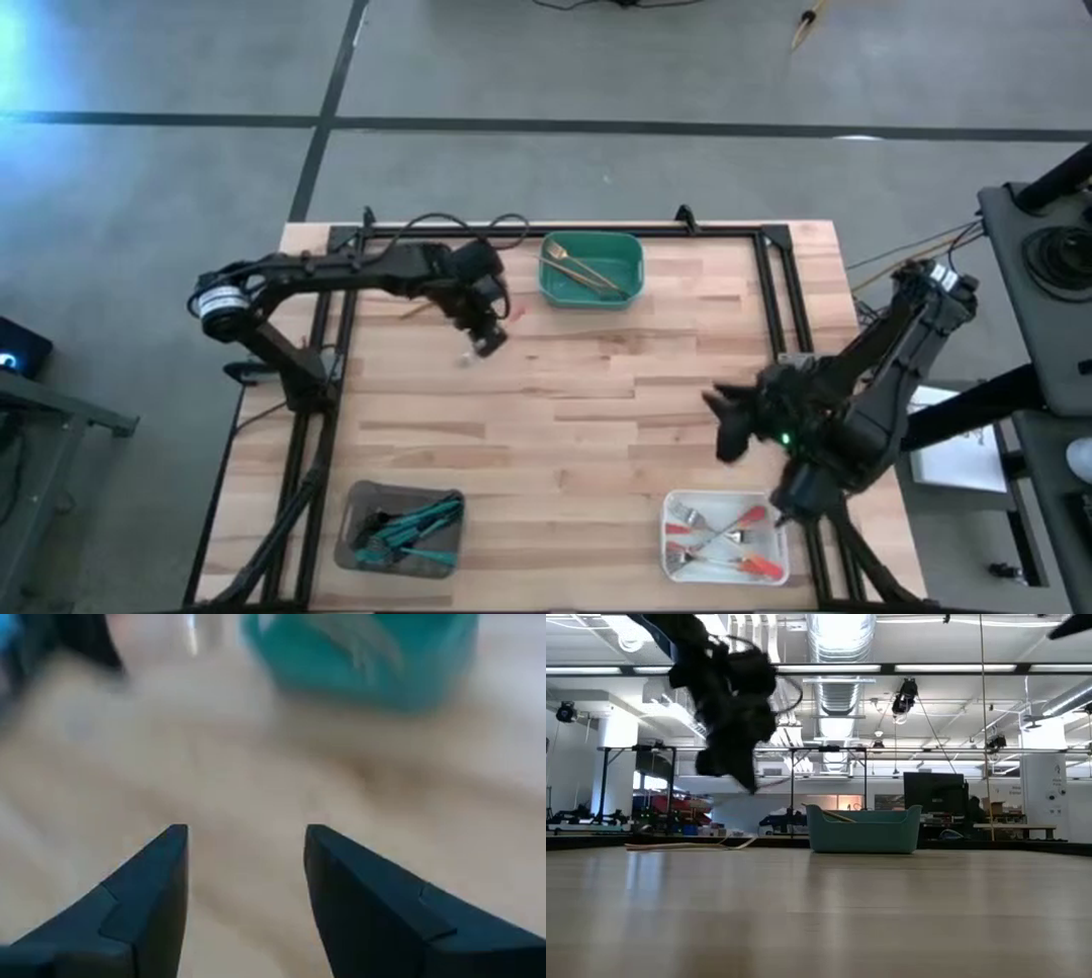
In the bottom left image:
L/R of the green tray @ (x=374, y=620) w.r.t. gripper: Right
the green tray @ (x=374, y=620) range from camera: 48.9cm
